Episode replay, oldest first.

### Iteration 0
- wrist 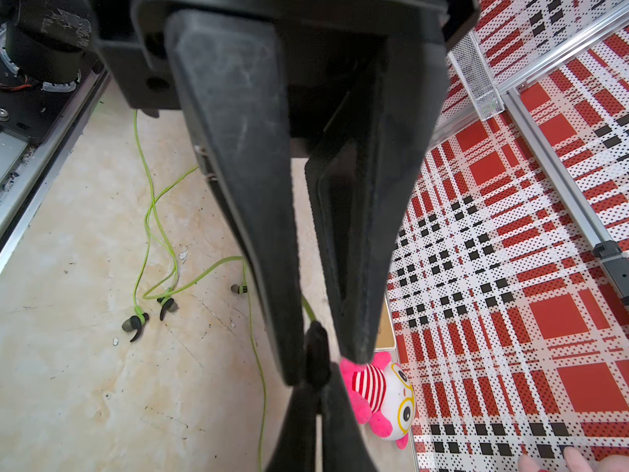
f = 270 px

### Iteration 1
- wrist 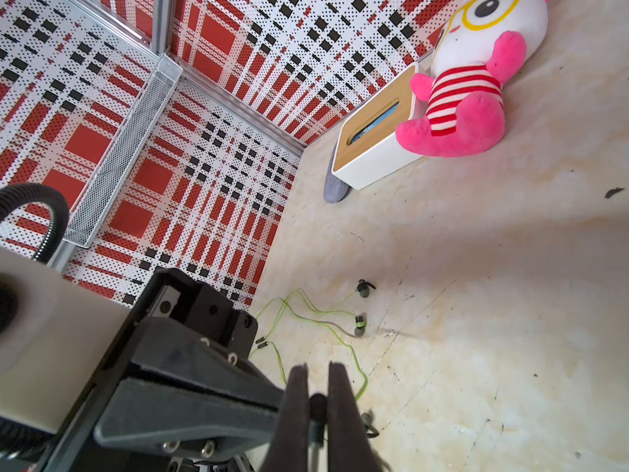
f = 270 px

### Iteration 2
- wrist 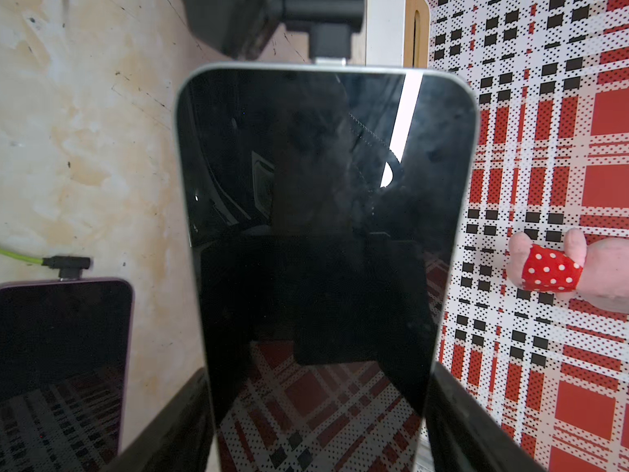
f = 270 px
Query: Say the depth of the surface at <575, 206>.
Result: about 0.48 m
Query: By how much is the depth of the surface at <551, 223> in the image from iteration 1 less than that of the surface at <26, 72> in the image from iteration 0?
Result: 0.08 m
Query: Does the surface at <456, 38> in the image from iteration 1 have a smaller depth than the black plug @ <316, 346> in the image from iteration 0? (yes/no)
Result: no
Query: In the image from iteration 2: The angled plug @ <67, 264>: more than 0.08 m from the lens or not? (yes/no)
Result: yes
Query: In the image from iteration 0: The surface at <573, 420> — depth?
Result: about 0.48 m
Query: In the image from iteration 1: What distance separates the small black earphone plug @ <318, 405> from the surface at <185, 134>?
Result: about 0.83 m
